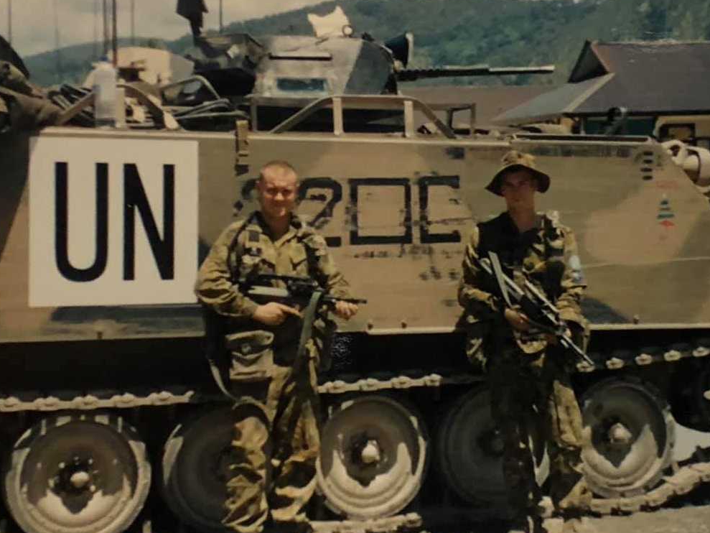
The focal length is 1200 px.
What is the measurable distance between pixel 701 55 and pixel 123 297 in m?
42.1

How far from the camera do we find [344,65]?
9.00 m

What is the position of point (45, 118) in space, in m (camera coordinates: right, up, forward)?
(-1.59, 0.76, 6.23)

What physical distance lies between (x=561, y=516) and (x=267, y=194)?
8.10 ft

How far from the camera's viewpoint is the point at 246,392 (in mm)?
6274

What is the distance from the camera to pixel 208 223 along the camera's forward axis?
6573mm

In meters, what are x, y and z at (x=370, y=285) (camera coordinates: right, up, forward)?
(0.09, -0.11, 6.83)

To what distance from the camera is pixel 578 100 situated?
134 feet

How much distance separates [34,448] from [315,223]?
1913 millimetres

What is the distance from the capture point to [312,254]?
20.9 ft

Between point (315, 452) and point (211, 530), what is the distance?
32.9 inches

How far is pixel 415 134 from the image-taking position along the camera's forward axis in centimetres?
726

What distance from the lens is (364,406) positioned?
7.11m

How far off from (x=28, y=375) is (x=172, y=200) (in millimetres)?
1258

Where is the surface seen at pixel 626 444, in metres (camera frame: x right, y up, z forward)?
(1.69, -1.11, 7.48)

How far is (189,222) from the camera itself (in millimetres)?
6542

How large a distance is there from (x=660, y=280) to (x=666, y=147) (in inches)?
33.5

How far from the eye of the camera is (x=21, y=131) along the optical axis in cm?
622
